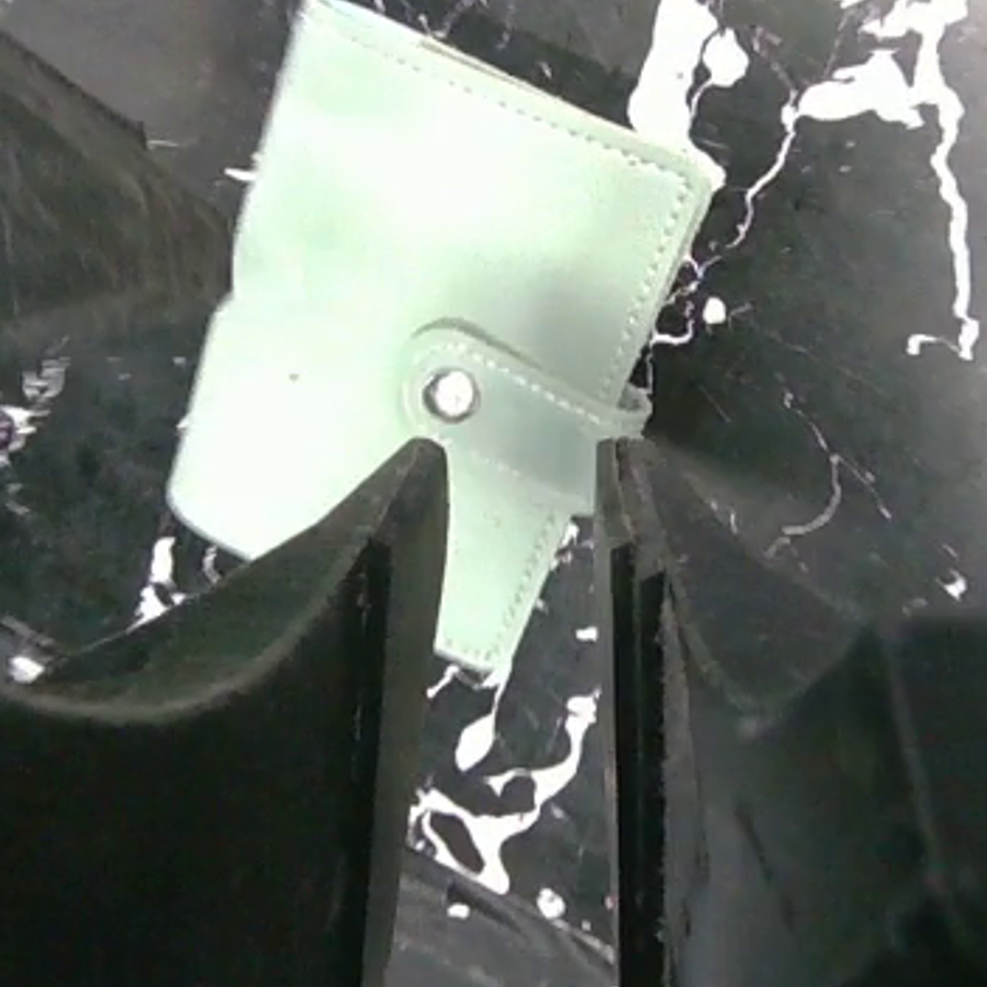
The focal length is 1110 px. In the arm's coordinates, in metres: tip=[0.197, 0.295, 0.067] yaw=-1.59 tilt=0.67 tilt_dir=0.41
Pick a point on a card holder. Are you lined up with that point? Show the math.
Card holder: at (437, 310)
Going straight down, the gripper lands at: (595, 374)
Error right in the picture ≈ -0.027 m
Error up in the picture ≈ 0.008 m
Picture right, in the arm's axes = (cos(yaw), sin(yaw)) = (cos(-1.59), sin(-1.59)) = (-0.019, -1.000)
Picture up, in the arm's axes = (-sin(yaw), cos(yaw)) = (1.000, -0.019)
Move = error right × picture right + error up × picture up = -0.027 × (-0.019, -1.000) + 0.008 × (1.000, -0.019) = (0.009, 0.027) m
New position = tip + move = (0.197, 0.295) + (0.009, 0.027) = (0.206, 0.322) m
Distance to move = √(0.009² + 0.027²) = 0.028 m
Lined up (within 0.02 m)? 0.028 ≥ 0.02, so no
